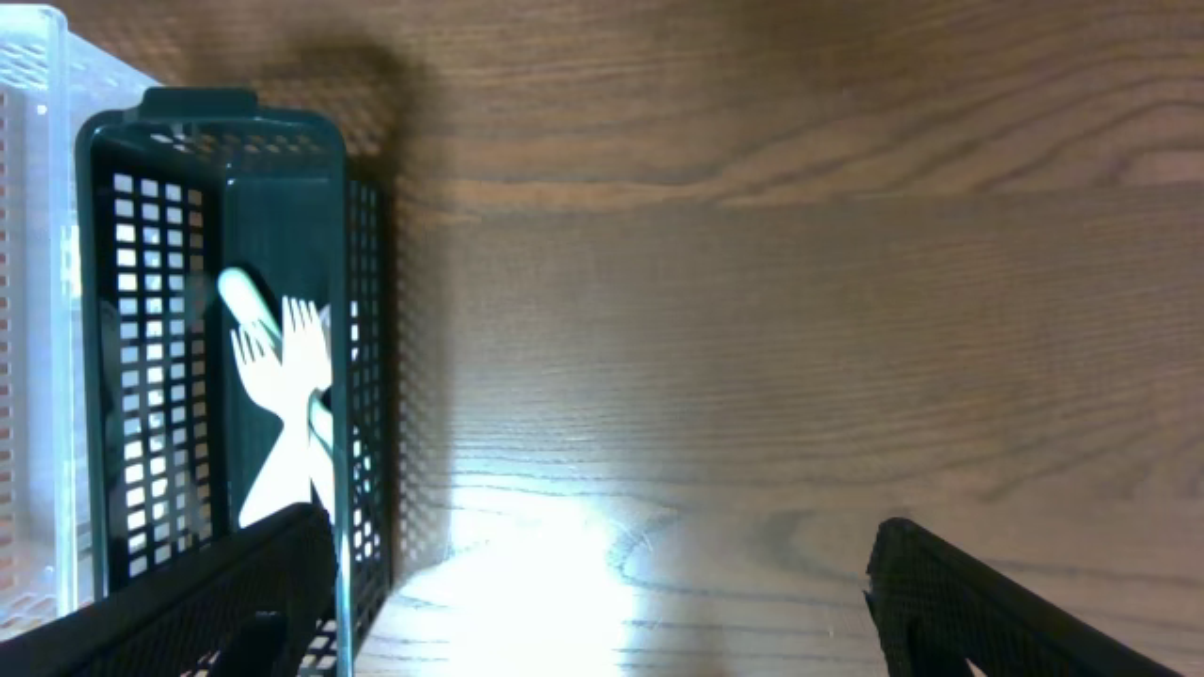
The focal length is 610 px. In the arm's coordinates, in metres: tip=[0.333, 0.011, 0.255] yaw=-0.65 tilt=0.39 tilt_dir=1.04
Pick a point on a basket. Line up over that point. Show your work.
Basket: pixel (219, 185)
Where the gripper would land: (620, 379)
Offset right in the picture ≈ -0.237 m
Offset up in the picture ≈ 0.112 m
Picture right, in the arm's axes = (cos(yaw), sin(yaw)) = (cos(-0.65), sin(-0.65)) = (0.796, -0.605)
Picture up, in the arm's axes = (-sin(yaw), cos(yaw)) = (0.605, 0.796)
Move = offset right × picture right + offset up × picture up = -0.237 × (0.796, -0.605) + 0.112 × (0.605, 0.796) = (-0.121, 0.233) m
New position = tip + move = (0.333, 0.011) + (-0.121, 0.233) = (0.212, 0.244) m
Distance to move = √((-0.121)² + 0.233²) = 0.263 m
Lined up before moving (within 0.02 m)? 0.263 ≥ 0.02, so no
